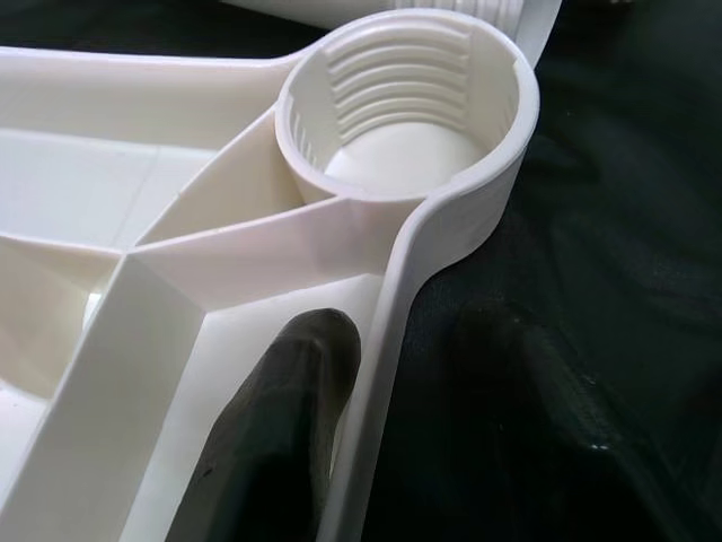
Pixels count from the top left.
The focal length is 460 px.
**Question:** quick q: the round threaded socket at (406,106) under 29 cm from the cam? (yes/no)
**Answer:** yes

**Question:** Which sits further from the lens, pixel (386,51) or pixel (420,439)? Answer in a sentence.
**Answer:** That would be pixel (386,51).

**Question:** Say the depth of pixel (168,434). A rough figure will do. Answer in a sentence.
**Answer:** Pixel (168,434) sits about 12 cm away.

**Question:** Give me the depth of pixel (605,305). A rough figure will do. Tell me briefly.
**Answer:** Close to 11 cm.

**Question:** How long would a straight line from pixel (386,51) to pixel (358,164) be? A rough figure will do. Tell me briefly.
**Answer:** Roughly 3 cm in a straight line.

**Question:** What's the range from the camera to pixel (339,202)? A rough figure will do. Tell me briefly.
**Answer:** 10 cm from the camera.

**Question:** Pixel (334,403) — depth? A rough figure will do. Tell me briefly.
**Answer:** Roughly 7 cm.

